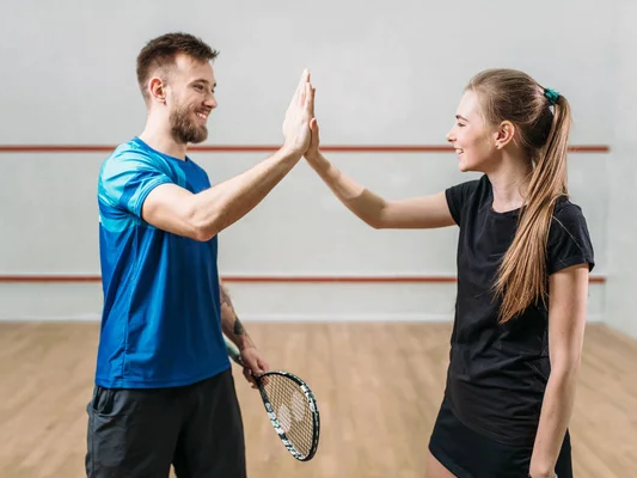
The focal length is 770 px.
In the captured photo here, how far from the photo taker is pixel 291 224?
508 cm

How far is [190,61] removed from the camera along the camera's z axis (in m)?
1.63

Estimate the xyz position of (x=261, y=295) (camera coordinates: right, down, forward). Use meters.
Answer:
(-0.38, 0.37, 5.08)

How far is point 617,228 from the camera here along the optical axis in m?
4.93

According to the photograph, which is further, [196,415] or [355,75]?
[355,75]

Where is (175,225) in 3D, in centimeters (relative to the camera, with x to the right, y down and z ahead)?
(-25, -2, 133)

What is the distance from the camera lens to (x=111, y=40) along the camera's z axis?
16.1 ft

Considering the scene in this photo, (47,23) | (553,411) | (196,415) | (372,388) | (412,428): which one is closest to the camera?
(553,411)

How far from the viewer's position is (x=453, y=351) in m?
1.46

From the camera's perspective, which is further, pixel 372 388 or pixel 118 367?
pixel 372 388

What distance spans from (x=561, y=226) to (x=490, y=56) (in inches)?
156

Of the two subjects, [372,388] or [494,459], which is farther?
[372,388]

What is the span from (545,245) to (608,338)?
3.68 m

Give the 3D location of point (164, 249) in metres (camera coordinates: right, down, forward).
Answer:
(-0.29, 0.02, 1.44)

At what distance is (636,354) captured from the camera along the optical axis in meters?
4.24

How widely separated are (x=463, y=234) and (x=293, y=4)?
150 inches

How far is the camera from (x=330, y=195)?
200 inches

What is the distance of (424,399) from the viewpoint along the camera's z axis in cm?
336

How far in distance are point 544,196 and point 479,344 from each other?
28 cm

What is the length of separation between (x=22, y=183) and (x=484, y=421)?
4.29 metres

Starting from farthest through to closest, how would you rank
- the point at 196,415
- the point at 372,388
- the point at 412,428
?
the point at 372,388
the point at 412,428
the point at 196,415

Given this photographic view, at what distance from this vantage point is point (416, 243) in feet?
16.7

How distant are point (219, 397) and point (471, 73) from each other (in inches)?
153
